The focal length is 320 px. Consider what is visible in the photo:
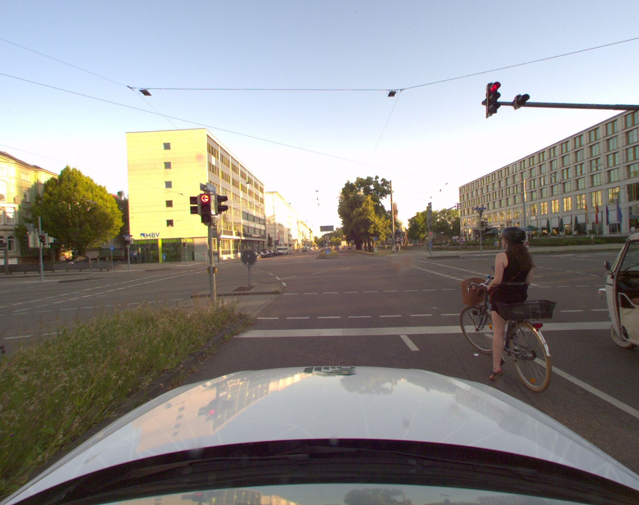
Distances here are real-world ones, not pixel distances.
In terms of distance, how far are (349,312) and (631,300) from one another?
16.2 feet

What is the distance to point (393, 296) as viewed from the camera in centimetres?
970

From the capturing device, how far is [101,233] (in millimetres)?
53499

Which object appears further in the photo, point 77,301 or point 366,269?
point 366,269

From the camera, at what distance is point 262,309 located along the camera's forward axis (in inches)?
324

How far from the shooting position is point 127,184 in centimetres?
5527

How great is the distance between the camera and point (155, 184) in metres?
55.0

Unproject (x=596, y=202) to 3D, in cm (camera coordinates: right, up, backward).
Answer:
(5558, 984, -6232)

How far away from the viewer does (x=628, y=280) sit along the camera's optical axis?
4271mm

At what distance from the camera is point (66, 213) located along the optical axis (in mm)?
45333

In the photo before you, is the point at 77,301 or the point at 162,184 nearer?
the point at 77,301

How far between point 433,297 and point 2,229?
6137 cm

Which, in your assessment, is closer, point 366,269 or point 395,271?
point 395,271

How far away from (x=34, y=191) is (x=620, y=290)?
71193 millimetres

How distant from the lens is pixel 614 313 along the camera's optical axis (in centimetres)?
419

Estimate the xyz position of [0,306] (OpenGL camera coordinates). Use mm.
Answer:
(-12519, -2081, -12690)

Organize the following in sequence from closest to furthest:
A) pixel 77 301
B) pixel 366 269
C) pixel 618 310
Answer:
pixel 618 310 → pixel 77 301 → pixel 366 269

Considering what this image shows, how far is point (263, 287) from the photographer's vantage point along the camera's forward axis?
12.1 meters

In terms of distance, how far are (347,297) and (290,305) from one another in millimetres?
2078

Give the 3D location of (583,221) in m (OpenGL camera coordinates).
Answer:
(55.18, 6.36, -64.98)

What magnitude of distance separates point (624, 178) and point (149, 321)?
253 ft

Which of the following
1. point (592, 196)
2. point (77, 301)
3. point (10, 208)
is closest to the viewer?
point (77, 301)

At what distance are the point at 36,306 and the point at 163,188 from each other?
47.6m
